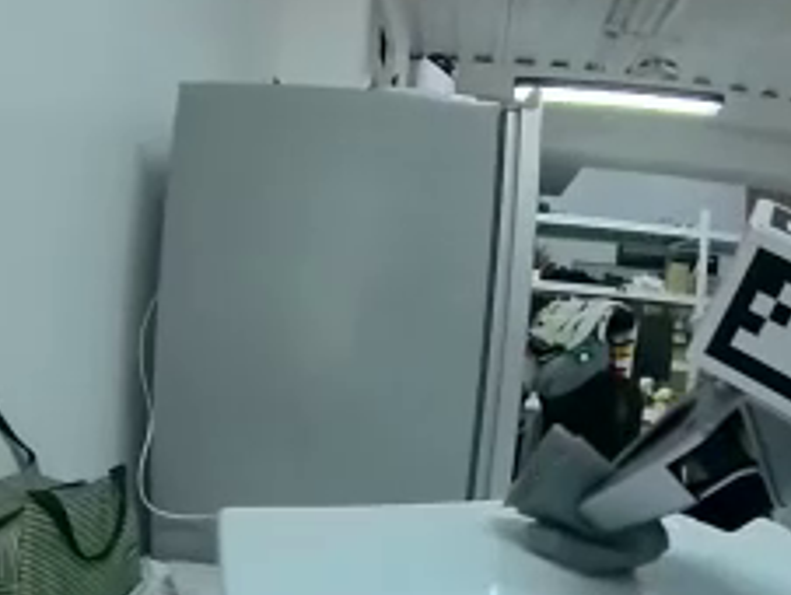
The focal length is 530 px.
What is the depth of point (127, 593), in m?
0.696
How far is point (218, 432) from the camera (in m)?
0.891
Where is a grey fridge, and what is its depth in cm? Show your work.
Pixel: (344, 232)
Endpoints: (157, 294), (527, 317)
Apparent size = sqrt((527 - 157)^2 + (317 - 294)^2) = 371 px
Real size ≈ 63.5 cm
Distance from the camera = focal length * real size / apparent size = 530 * 63.5 / 371 = 90.7 cm
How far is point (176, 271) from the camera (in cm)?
87.4
